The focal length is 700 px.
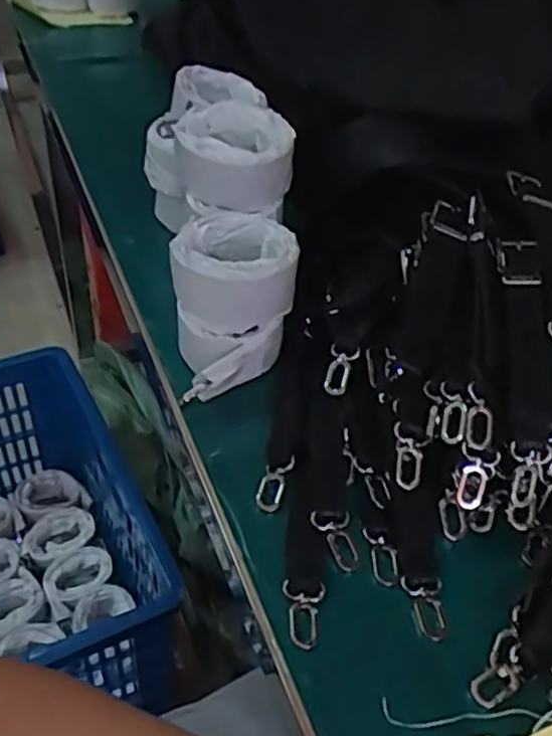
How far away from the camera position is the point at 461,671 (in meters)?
0.41

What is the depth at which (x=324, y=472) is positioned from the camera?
50.6 centimetres

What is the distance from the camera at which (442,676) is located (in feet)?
1.34

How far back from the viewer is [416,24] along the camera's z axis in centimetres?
72.7

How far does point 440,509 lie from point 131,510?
2.418ft

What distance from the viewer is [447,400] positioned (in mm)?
477

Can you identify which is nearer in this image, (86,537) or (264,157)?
(264,157)

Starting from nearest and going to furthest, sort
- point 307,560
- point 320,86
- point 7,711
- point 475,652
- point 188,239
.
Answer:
point 7,711
point 475,652
point 307,560
point 188,239
point 320,86

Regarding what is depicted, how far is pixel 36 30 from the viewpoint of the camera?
1.28 metres

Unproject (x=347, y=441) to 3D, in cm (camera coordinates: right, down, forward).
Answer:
(5.2, 5.4, 51.2)

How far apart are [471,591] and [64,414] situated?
78.0 centimetres

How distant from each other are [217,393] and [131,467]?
25.31 inches

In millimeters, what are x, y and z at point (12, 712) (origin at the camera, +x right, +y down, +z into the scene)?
(-111, 145, 293)

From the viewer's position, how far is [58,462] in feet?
3.76

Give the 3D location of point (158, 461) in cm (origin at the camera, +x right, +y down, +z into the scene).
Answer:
(-19.8, 15.7, 118.5)

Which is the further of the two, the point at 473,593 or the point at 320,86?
the point at 320,86

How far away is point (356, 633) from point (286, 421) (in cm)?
17.0

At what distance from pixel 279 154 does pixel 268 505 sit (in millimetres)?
293

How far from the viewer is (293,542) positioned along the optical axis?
46.8cm

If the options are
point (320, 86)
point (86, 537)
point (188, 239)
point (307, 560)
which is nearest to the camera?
point (307, 560)

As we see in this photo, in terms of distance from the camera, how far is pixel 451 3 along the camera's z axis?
2.485 feet

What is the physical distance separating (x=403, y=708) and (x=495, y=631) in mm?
75

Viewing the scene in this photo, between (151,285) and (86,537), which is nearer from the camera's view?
(151,285)
